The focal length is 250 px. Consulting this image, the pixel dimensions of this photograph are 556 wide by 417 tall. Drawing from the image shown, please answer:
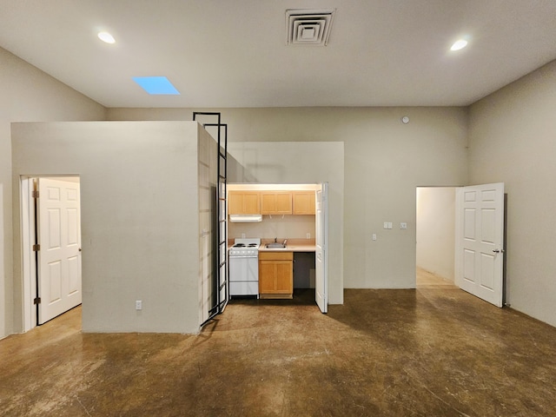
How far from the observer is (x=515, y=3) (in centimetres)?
250

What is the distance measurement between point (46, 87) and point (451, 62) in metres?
6.06

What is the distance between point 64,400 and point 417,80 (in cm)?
593

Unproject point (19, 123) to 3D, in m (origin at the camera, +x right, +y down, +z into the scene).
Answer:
(-3.41, -1.12, 3.25)

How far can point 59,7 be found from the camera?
2.55 meters

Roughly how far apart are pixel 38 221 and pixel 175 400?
10.3ft

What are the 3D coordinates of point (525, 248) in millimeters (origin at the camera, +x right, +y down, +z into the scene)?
(3969, 635, 3959)

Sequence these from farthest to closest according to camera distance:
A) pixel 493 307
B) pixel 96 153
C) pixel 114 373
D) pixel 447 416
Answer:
pixel 493 307 > pixel 96 153 > pixel 114 373 > pixel 447 416

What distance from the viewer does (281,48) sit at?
10.5 feet

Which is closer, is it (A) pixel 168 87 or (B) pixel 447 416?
(B) pixel 447 416

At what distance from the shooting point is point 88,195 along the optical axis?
329 centimetres

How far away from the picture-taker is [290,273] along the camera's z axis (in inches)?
178

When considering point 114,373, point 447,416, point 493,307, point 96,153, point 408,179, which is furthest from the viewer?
point 408,179

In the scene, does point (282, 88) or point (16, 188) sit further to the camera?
point (282, 88)

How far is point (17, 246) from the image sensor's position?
327 cm

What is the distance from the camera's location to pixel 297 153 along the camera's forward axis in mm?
4324

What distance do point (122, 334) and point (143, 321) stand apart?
308mm

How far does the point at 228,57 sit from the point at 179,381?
395 cm

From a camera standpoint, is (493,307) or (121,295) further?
(493,307)

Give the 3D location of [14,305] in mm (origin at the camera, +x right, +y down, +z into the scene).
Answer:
(-3488, 1282, 3262)

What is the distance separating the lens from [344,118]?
5121 millimetres

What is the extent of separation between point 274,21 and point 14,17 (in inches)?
111

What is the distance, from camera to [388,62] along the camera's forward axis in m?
3.51
